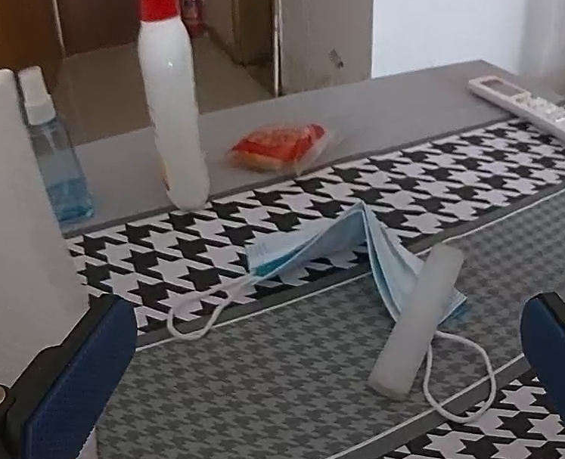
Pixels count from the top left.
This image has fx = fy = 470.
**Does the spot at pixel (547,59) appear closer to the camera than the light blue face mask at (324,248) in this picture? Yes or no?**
no

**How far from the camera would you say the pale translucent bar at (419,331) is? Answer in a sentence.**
The depth of the pale translucent bar at (419,331) is 24.5 cm.

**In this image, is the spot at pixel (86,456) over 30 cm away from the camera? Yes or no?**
no

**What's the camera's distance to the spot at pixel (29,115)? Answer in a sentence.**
Seen from the camera, the spot at pixel (29,115) lies at a depth of 30.9 cm.

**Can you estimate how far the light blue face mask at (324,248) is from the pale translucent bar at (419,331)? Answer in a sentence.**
The pale translucent bar at (419,331) and the light blue face mask at (324,248) are 8.6 cm apart.

